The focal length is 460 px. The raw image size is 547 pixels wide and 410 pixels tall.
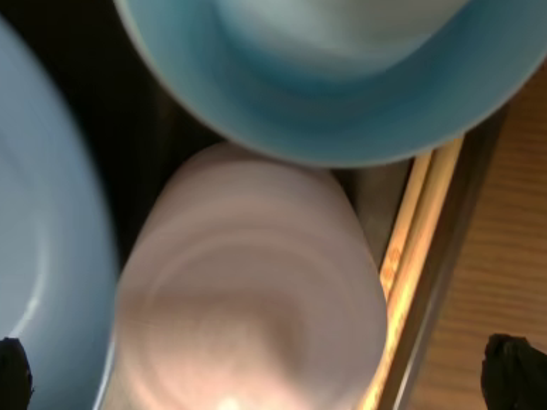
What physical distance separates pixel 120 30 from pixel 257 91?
0.178 ft

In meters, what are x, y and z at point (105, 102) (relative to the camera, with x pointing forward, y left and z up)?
(0.165, 0.062, 0.037)

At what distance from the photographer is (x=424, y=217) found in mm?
168

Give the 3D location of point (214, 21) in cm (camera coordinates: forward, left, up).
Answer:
(15.8, 2.1, 6.3)

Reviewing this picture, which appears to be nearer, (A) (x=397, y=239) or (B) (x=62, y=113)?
(B) (x=62, y=113)

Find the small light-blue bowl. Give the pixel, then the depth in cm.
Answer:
(342, 125), 14.5 cm

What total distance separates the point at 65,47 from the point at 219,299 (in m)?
0.121

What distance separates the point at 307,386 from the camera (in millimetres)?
96

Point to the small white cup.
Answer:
(250, 297)

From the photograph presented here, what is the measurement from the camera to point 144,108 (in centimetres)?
16.5

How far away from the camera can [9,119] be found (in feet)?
0.518

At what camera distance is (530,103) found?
0.171 meters

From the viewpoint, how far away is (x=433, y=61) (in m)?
0.151

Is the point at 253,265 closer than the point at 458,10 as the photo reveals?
Yes

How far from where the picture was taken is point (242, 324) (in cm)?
9.3

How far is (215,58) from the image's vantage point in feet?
0.488

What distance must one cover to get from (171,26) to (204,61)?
0.047ft

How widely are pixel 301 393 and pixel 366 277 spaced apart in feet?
0.093

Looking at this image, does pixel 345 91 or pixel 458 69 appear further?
pixel 345 91
